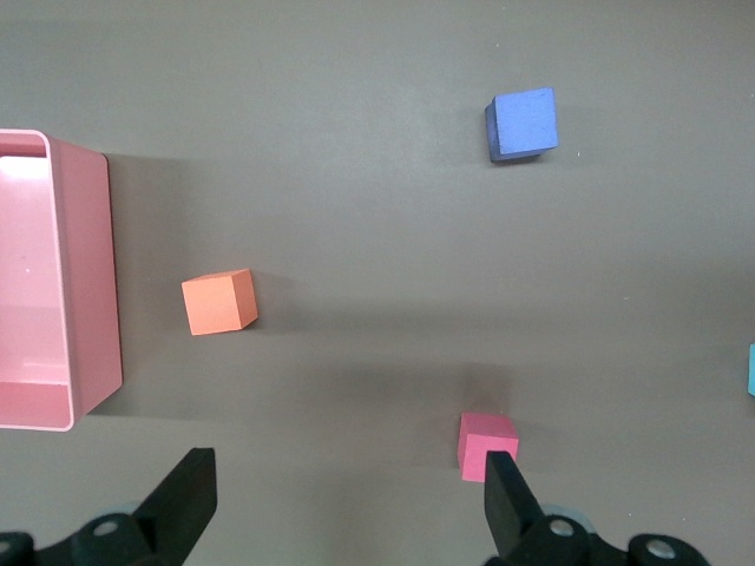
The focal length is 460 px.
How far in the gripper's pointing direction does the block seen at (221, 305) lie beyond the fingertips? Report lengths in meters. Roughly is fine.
roughly 0.35 m

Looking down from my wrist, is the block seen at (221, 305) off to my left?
yes

